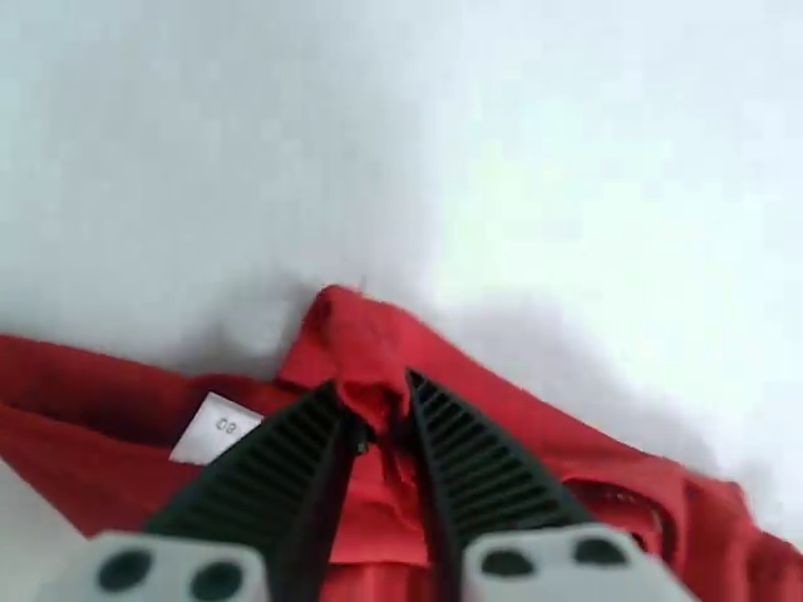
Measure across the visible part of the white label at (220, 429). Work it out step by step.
True size ≈ 1.7 cm
Endpoints: (198, 464), (236, 404)
Size in the image = sqrt((236 - 198)^2 + (464 - 404)^2) = 71 px
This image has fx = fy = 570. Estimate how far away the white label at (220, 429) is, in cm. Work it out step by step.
Distance = focal length * true size / size in the image = 570 * 1.7 / 71 = 13.6 cm
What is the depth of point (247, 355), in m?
0.157
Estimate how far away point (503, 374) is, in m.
0.161
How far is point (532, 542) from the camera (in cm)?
7.7
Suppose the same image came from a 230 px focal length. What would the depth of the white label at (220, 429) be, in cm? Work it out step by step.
Distance = focal length * true size / size in the image = 230 * 1.7 / 71 = 5.5 cm
